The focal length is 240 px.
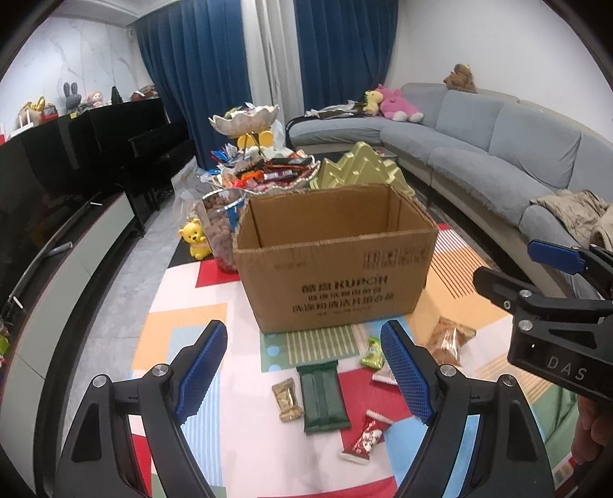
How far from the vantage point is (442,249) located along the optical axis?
16.94 inches

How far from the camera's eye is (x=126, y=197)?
1.25 m

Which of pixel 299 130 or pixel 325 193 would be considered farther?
pixel 299 130

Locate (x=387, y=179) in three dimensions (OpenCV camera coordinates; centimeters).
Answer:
(16.0, -15.5, 41.1)

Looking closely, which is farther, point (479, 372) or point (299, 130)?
point (299, 130)

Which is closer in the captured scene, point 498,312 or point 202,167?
point 498,312

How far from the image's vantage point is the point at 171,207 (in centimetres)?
181.7

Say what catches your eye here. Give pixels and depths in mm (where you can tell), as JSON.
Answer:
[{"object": "dark green packet", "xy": [322, 397], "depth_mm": 241}, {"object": "colourful patchwork mat", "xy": [180, 337], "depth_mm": 332}, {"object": "tiered bowl stand", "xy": [245, 123], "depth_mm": 490}, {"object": "grey sofa", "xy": [498, 153]}, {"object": "small gold packet", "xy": [287, 398], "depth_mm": 241}, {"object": "red-and-white candy", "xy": [362, 444], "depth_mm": 182}]

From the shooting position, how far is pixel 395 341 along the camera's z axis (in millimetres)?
95

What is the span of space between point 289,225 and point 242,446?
322 mm

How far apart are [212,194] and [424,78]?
280.4 cm

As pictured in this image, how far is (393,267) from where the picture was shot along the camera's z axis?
255 mm

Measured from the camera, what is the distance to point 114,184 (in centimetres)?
119.1

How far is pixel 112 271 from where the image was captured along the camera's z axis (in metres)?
1.18

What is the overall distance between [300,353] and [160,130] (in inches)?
81.71

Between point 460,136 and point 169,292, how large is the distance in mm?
2035

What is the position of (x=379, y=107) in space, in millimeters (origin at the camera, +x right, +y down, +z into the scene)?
(807, -1621, 2021)

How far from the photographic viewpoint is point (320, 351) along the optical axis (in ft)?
0.98
